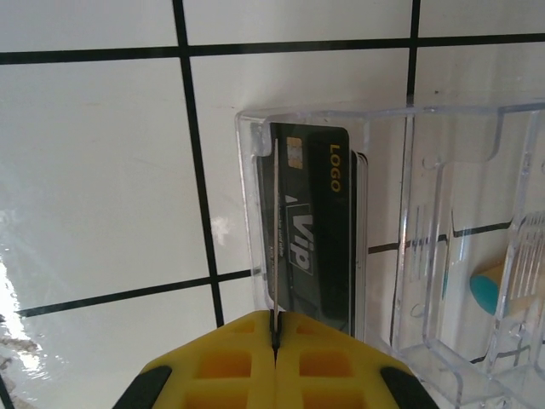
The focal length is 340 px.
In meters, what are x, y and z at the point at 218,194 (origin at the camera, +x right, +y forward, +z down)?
(-0.023, 0.149, -0.005)

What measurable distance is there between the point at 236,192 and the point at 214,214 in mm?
14

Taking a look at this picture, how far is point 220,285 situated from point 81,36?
0.383 ft

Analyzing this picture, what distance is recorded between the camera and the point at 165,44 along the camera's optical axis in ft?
0.415

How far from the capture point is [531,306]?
22.6 cm

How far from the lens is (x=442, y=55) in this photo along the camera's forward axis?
15.5 centimetres

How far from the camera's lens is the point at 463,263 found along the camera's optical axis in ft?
0.648

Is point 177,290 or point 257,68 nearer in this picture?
point 257,68

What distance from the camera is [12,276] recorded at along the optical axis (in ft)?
0.454

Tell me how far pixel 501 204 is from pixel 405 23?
0.382 ft

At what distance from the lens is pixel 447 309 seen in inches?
8.13

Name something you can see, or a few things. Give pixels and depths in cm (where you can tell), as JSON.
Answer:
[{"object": "clear tray", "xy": [443, 113]}, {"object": "thin card", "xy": [274, 239]}, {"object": "black card", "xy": [319, 221], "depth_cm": 11.2}]

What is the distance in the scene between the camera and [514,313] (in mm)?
224

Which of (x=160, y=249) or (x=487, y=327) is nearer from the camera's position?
(x=160, y=249)

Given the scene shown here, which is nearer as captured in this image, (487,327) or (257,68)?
(257,68)

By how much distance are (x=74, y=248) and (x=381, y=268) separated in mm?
150

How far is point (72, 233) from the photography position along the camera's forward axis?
139 mm

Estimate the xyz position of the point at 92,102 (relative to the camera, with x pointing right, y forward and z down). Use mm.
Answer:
(-67, 126, -39)
